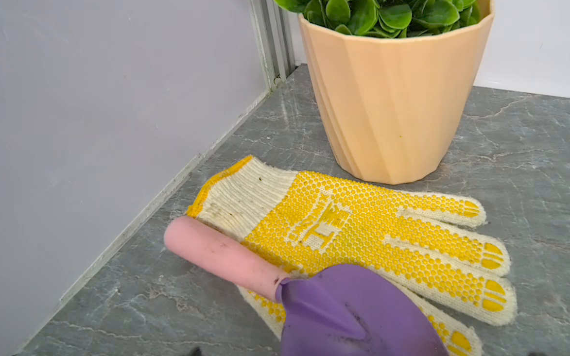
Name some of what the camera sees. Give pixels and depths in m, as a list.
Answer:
- pink handle [227,257]: 0.220 m
- yellow-dotted glove [362,234]: 0.231 m

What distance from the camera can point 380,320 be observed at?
0.551 ft

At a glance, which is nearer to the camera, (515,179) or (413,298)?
(413,298)

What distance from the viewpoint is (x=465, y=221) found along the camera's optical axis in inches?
8.70

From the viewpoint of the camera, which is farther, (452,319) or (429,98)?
(429,98)

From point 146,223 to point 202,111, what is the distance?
0.145m

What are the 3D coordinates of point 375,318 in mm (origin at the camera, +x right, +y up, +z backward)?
(49, -71, -168)

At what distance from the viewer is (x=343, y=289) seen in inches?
7.18

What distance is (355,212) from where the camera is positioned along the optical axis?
246mm

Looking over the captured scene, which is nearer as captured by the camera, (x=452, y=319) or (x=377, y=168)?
(x=452, y=319)

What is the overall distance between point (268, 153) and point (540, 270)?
0.245 m

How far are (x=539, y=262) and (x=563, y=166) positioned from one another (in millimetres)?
111

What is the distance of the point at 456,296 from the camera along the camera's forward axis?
0.182 metres

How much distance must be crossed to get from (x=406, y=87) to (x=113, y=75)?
240mm

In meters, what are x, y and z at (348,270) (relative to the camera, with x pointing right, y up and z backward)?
(0.039, -0.052, -0.191)

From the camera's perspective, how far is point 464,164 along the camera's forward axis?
27.0cm

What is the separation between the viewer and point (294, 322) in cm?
17.7

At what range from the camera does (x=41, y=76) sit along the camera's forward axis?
26.9 centimetres
